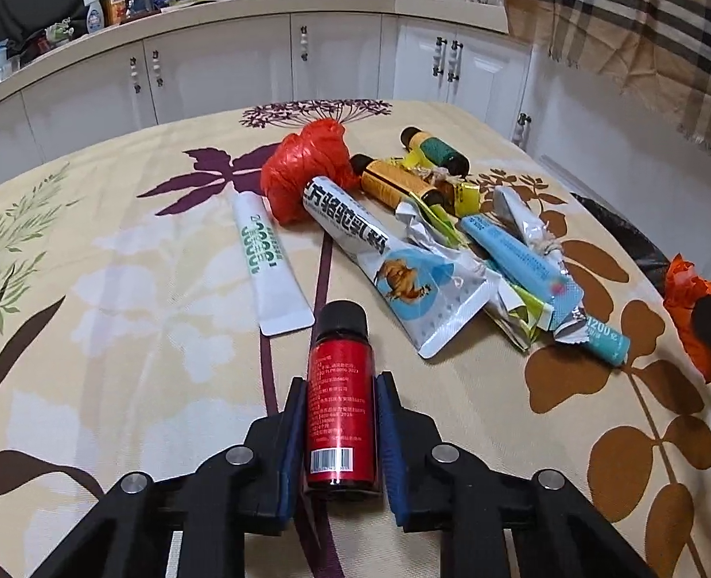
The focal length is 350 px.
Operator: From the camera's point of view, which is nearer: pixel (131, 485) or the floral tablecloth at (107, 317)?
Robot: pixel (131, 485)
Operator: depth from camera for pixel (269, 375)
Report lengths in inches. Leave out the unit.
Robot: 5.2
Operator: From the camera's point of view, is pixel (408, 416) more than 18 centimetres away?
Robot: No.
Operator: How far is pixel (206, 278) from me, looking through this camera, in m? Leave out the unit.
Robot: 0.168
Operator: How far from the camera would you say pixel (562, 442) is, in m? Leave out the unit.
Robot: 0.114
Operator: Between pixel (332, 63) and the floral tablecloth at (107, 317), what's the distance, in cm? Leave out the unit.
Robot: 109.7
